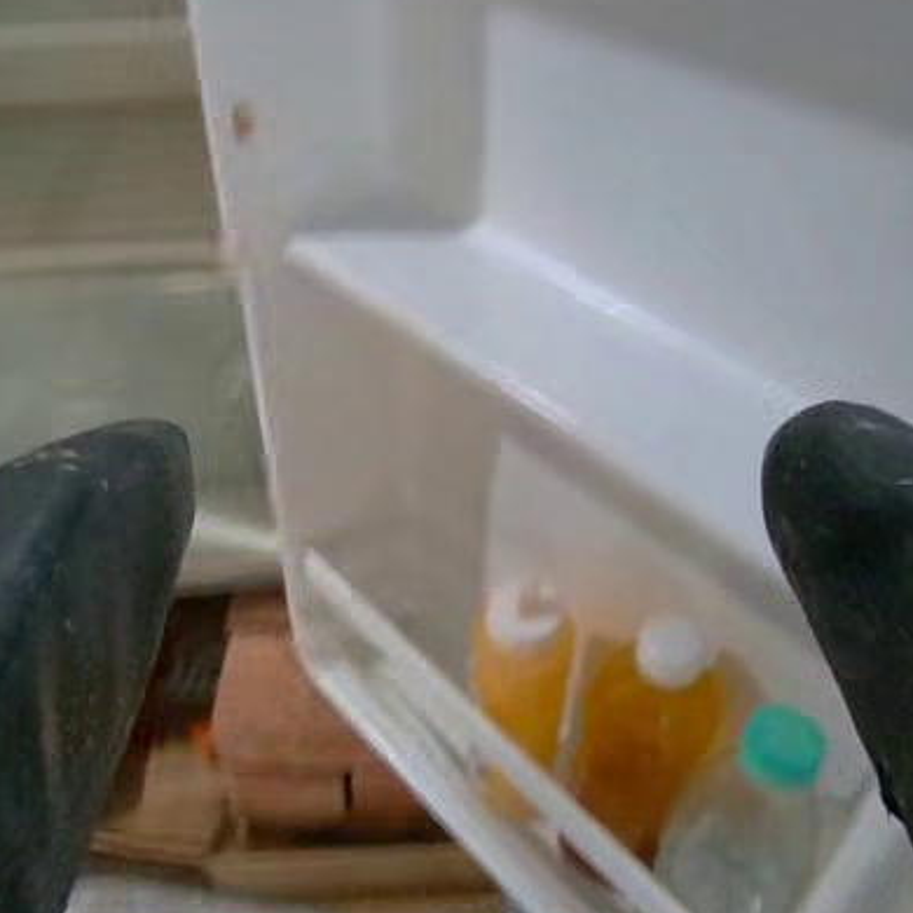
Q: So how far away from us is the green cap in this picture (centimeters)?
A: 35.9 centimeters
Q: What's the grasp width for the orange bottle at x=656, y=696 (centimeters)?
A: 5.9 centimeters
Q: Does the width of the green cap exceed 1.7 centimeters? (yes/no)
A: yes
Q: What is the distance between the camera and the orange bottle at x=656, y=696 (centimeters)?
A: 40.6 centimeters
